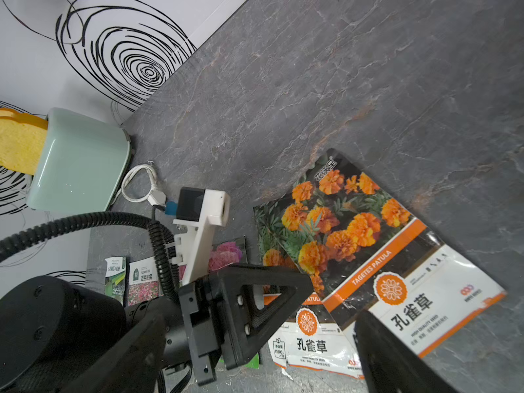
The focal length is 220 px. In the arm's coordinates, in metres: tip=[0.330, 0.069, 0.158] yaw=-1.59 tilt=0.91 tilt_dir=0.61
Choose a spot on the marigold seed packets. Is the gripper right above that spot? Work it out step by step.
Marigold seed packets: pixel (379, 245)
Where the gripper would land: (356, 283)
Error right in the picture: about 0.022 m
Error up in the picture: about 0.032 m
Picture right, in the arm's axes = (cos(yaw), sin(yaw)) = (cos(-1.59), sin(-1.59)) = (-0.019, -1.000)
Picture up, in the arm's axes = (-sin(yaw), cos(yaw)) = (1.000, -0.019)
Move = error right * picture right + error up * picture up = 0.022 * (-0.019, -1.000) + 0.032 * (1.000, -0.019) = (0.032, -0.023) m
Goal = tip + move = (0.330, 0.069) + (0.032, -0.023) = (0.362, 0.046) m
Length of the move = sqrt(0.032^2 + (-0.023)^2) = 0.039 m
Lined up (within 0.02 m)? 0.039 >= 0.02, so no
